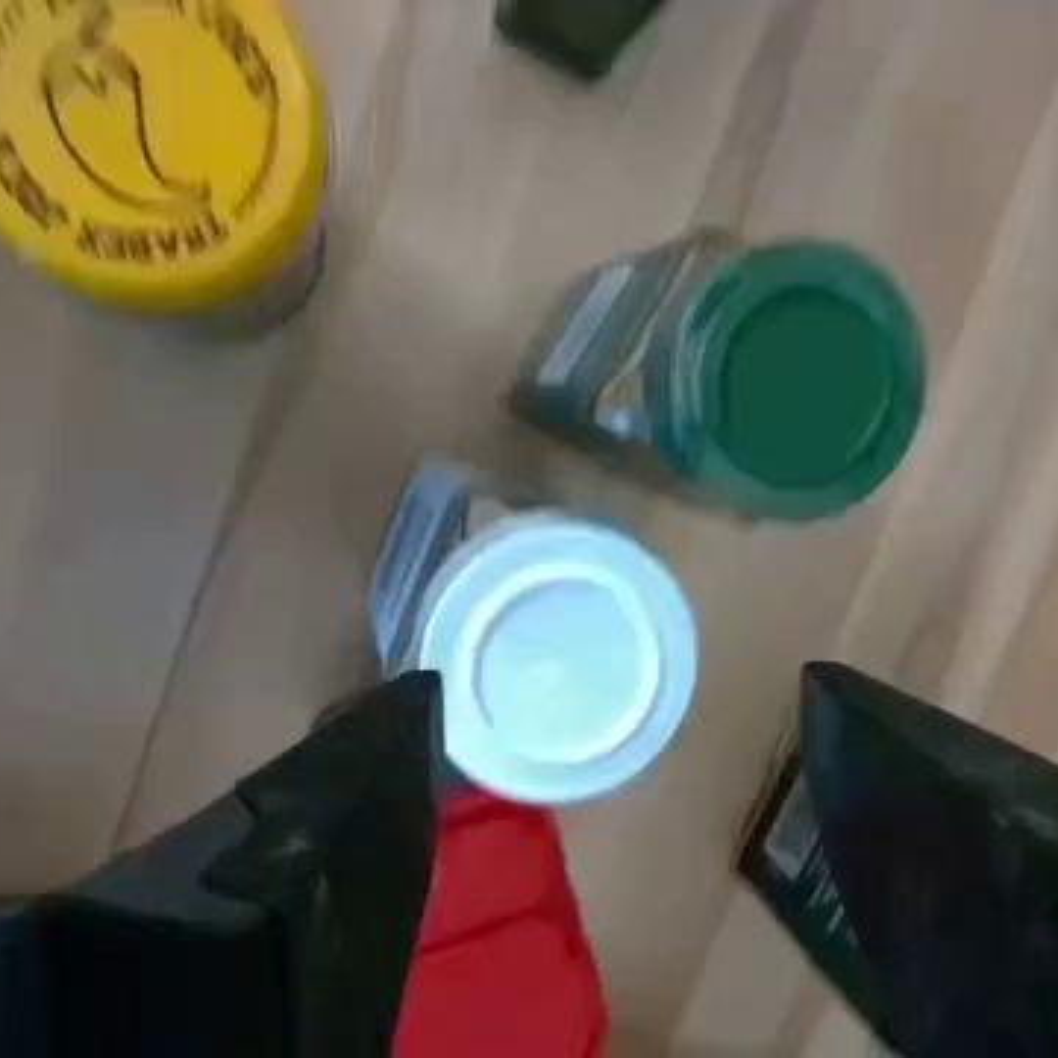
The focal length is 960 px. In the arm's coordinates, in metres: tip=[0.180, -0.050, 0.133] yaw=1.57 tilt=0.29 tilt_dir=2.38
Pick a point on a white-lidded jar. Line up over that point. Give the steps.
White-lidded jar: at (553, 653)
Spot straight below the gripper: (554, 646)
Error right in the picture ≈ 0.000 m
Error up in the picture ≈ -0.001 m
Picture right, in the arm's axes = (cos(yaw), sin(yaw)) = (cos(1.57), sin(1.57)) = (0.001, 1.000)
Picture up, in the arm's axes = (-sin(yaw), cos(yaw)) = (-1.000, 0.001)
Move = error right * picture right + error up * picture up = 0.000 * (0.001, 1.000) + (-0.001) * (-1.000, 0.001) = (0.001, 0.000) m
New position = tip + move = (0.180, -0.050) + (0.001, 0.000) = (0.181, -0.050) m
Length of the move = sqrt(0.001^2 + 0.000^2) = 0.001 m
Lined up to begin with (within 0.02 m)? 0.001 < 0.02, so yes
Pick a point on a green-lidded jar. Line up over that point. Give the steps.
Green-lidded jar: at (789, 374)
Spot straight below the gripper: (554, 646)
Error right in the picture ≈ 0.039 m
Error up in the picture ≈ 0.039 m
Picture right, in the arm's axes = (cos(yaw), sin(yaw)) = (cos(1.57), sin(1.57)) = (0.001, 1.000)
Picture up, in the arm's axes = (-sin(yaw), cos(yaw)) = (-1.000, 0.001)
Move = error right * picture right + error up * picture up = 0.039 * (0.001, 1.000) + 0.039 * (-1.000, 0.001) = (-0.039, 0.039) m
New position = tip + move = (0.180, -0.050) + (-0.039, 0.039) = (0.141, -0.011) m
Length of the move = sqrt((-0.039)^2 + 0.039^2) = 0.055 m
Lined up to begin with (within 0.02 m)? 0.055 >= 0.02, so no
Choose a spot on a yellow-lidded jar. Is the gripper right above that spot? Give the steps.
Yellow-lidded jar: at (130, 145)
Spot straight below the gripper: (554, 646)
Error right in the picture ≈ -0.055 m
Error up in the picture ≈ 0.068 m
Picture right, in the arm's axes = (cos(yaw), sin(yaw)) = (cos(1.57), sin(1.57)) = (0.001, 1.000)
Picture up, in the arm's axes = (-sin(yaw), cos(yaw)) = (-1.000, 0.001)
Move = error right * picture right + error up * picture up = -0.055 * (0.001, 1.000) + 0.068 * (-1.000, 0.001) = (-0.068, -0.055) m
New position = tip + move = (0.180, -0.050) + (-0.068, -0.055) = (0.112, -0.105) m
Length of the move = sqrt((-0.068)^2 + (-0.055)^2) = 0.087 m
Lined up (within 0.02 m)? 0.087 >= 0.02, so no
